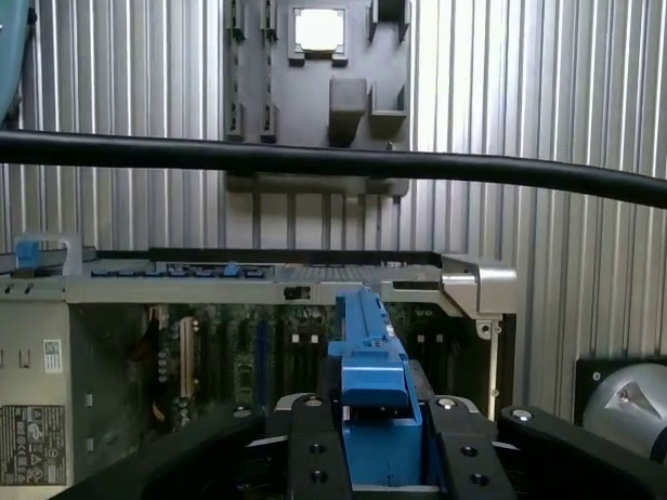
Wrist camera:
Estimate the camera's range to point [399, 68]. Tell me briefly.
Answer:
0.470 meters.
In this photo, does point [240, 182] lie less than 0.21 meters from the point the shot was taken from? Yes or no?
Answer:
No
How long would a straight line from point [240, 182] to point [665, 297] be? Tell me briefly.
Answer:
Looks like 0.518 meters.
